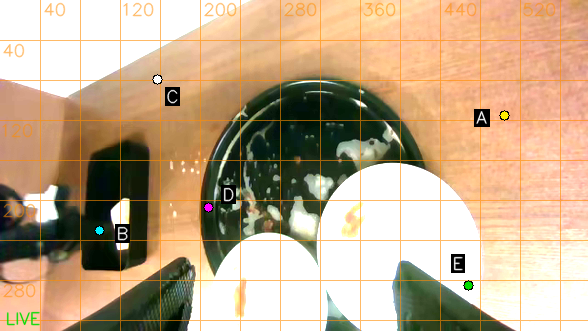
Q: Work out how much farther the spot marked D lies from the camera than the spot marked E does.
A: 23.4 centimetres
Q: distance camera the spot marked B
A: 67.0 centimetres
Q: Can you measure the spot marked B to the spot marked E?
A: 71.7 centimetres
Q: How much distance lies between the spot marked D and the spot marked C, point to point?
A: 35.9 centimetres
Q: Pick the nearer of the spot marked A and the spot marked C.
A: the spot marked A
